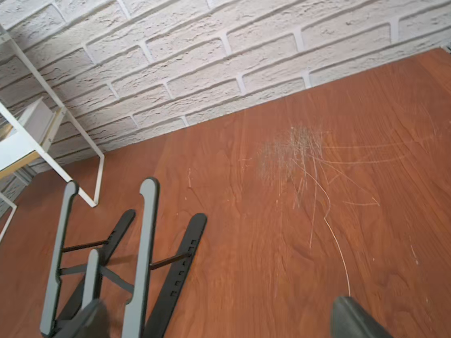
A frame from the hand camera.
Left or right: where is the grey folding stand at (100, 258) relative to the jaws?
left
